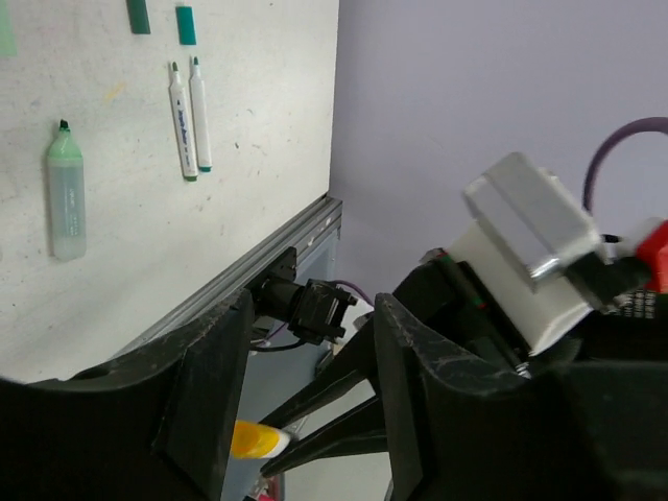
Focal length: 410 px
At what distance from the camera does the pale-green highlighter located at x=66, y=193 appear?
(1) 63.9 centimeters
(2) 29.4 centimeters

2

How far does the camera sit from the metal rail located at x=251, y=265?
(1) 14.6 centimeters
(2) 29.4 centimeters
(3) 59.3 centimeters
(4) 7.2 centimeters

3

Camera-wise, the point at x=520, y=338 or the point at x=407, y=144, which is closer?
(1) the point at x=520, y=338
(2) the point at x=407, y=144

1

Is the separation between the point at x=635, y=311 and the camera under 30 centimeters?
(1) No
(2) Yes

2

Between the pale-green highlighter located at x=66, y=193 and the metal rail located at x=251, y=265, what's the distance?
(1) 31.5 centimeters
(2) 68.6 centimeters

1

How far back from the lens is the point at x=39, y=280?
(1) 9.4 centimeters
(2) 20.6 centimeters
(3) 13.9 centimeters
(4) 30.7 centimeters

4

